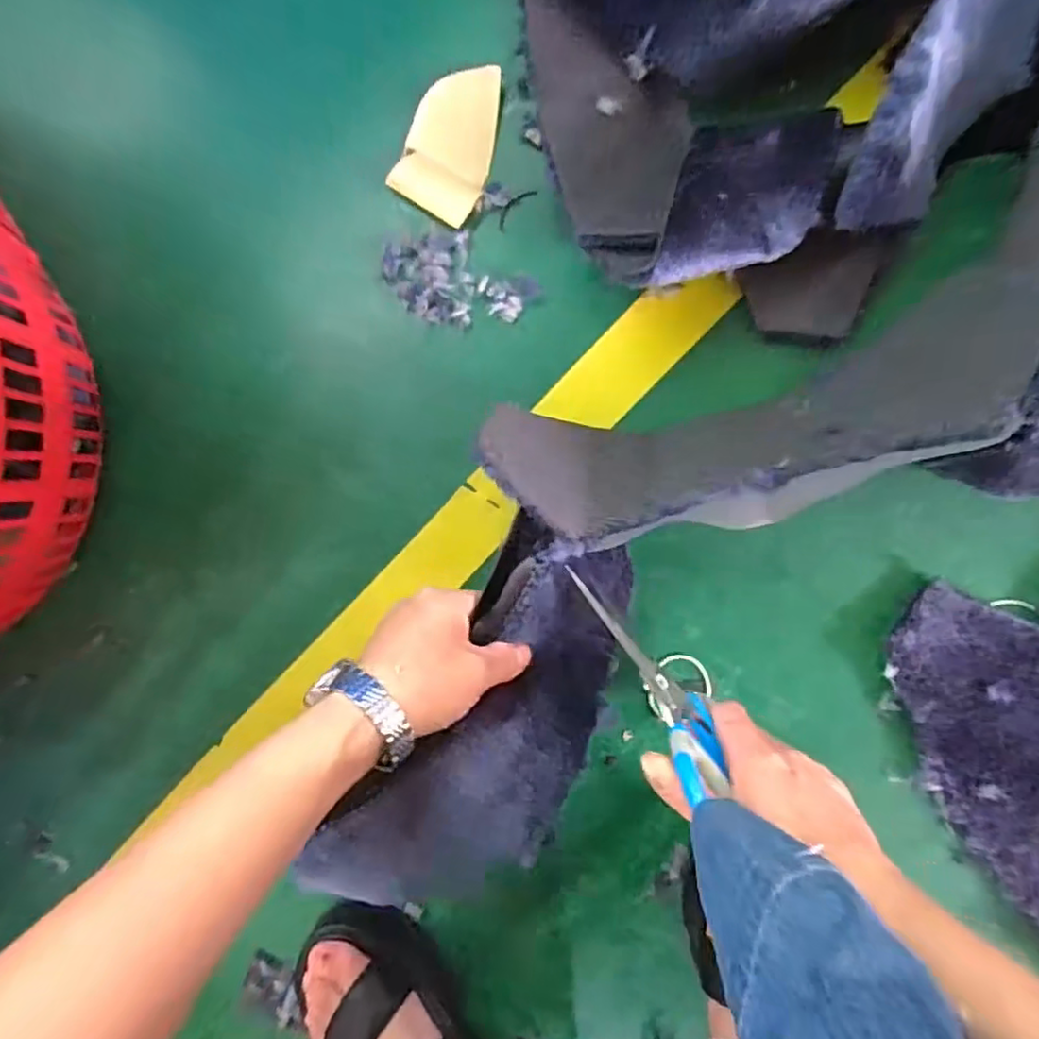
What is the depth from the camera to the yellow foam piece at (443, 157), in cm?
42.6
